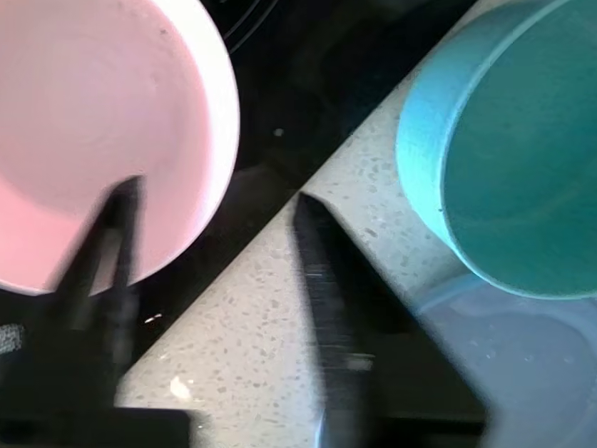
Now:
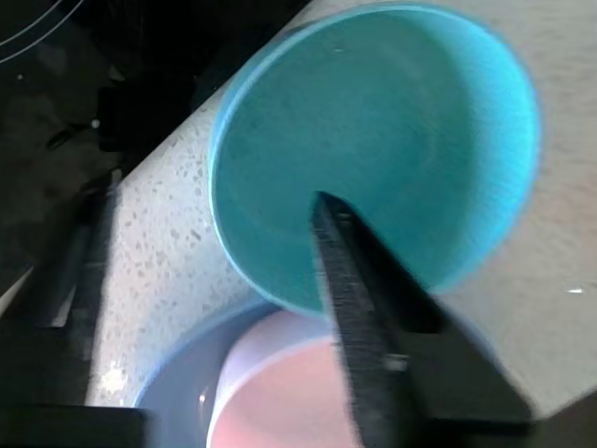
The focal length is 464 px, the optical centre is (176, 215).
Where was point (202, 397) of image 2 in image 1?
hidden
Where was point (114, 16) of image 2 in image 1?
[298, 24]
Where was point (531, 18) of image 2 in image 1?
out of view
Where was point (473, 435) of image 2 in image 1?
on the gripper
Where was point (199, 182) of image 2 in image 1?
[375, 179]
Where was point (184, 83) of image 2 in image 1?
[365, 82]
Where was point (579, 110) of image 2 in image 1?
out of view
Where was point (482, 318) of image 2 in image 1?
out of view
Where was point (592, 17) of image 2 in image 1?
out of view
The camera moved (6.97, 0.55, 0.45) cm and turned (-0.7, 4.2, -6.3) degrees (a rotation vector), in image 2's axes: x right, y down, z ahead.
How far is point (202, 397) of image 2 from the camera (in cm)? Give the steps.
In image 1: hidden, so can't triangulate
Depth ≈ 26.0 cm
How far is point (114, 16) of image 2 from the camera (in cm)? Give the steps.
In image 1: (298, 24)
Lens distortion: small
With the camera's turn undone = (298, 24) rotated by (0.7, -4.2, 6.3) degrees = (283, 33)
Parallax in x = 283 - 114 = 169 px
Pixels from centre = 283 - 176 = 107 px
Depth = (focal length × move right - pixels from centre × move ahead) / parallax = (464 × 6.97 - 107 × 0.45) / 169 = (3234.08 - 48.15) / 169 = 3185.93 / 169 = 18.9 cm
